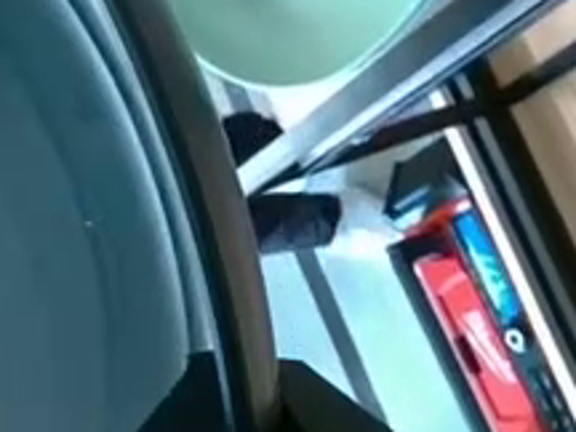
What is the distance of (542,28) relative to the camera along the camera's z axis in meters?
0.433

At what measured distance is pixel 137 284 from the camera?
0.127 m

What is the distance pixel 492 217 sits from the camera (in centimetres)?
46.4

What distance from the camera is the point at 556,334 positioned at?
45.1 centimetres

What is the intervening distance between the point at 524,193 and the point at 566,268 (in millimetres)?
42

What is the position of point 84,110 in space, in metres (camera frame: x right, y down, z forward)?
(-0.030, -0.015, 0.124)

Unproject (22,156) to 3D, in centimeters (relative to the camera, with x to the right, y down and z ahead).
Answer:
(-4.3, -1.0, 13.6)

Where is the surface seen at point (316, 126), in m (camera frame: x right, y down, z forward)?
(0.008, -0.030, 0.300)

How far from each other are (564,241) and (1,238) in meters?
0.356

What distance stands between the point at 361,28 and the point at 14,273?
19.1cm

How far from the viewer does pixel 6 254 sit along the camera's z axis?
0.144 metres

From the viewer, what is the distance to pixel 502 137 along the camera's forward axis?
452 mm

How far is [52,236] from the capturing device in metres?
0.137

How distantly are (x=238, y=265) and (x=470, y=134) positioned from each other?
387 mm

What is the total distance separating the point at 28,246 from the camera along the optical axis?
14.0 centimetres

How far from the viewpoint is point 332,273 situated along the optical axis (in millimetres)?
2001
